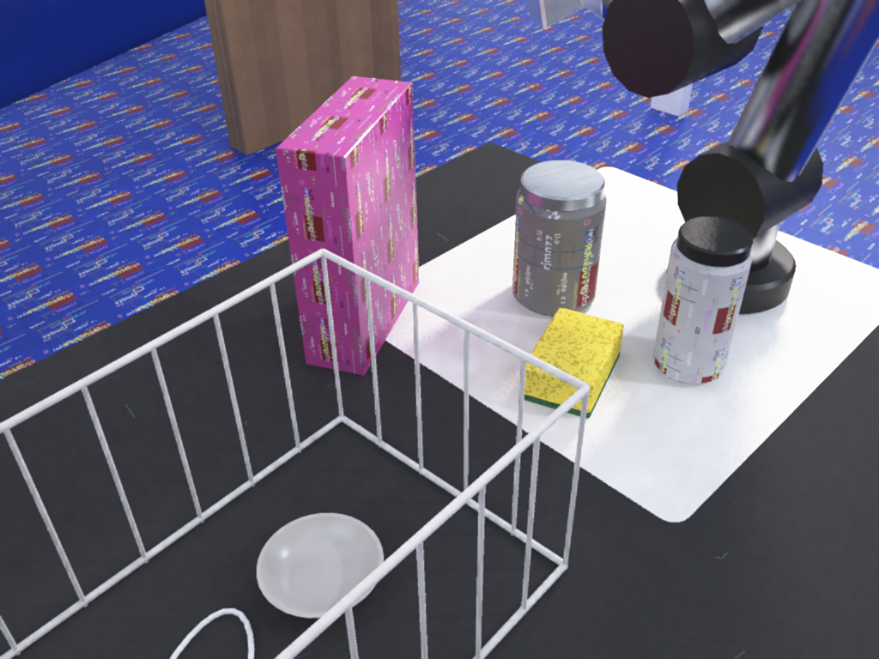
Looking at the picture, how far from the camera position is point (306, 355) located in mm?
786

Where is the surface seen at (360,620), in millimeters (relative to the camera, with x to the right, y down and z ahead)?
(-53, 198, 577)

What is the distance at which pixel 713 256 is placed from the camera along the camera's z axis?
2.227 ft

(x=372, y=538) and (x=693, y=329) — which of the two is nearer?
(x=372, y=538)

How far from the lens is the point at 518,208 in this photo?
802 millimetres

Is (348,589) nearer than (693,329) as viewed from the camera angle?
Yes

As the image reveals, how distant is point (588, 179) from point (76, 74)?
9.923ft

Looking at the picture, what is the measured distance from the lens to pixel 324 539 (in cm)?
62.3

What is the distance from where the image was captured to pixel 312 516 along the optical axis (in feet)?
2.043

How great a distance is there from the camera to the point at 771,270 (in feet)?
2.771

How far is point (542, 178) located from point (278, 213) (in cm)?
169.2

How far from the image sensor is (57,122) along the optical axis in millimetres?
2905

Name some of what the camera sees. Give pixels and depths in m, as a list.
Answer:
- sponge (576, 355): 0.738 m
- bowl (317, 563): 0.610 m

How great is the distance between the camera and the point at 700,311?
709 millimetres

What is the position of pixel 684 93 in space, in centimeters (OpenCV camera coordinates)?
(81.6, -78.7, 282.1)

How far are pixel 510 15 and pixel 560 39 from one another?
14.70 inches

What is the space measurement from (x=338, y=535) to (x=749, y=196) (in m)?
0.471

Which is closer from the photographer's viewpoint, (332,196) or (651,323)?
(332,196)
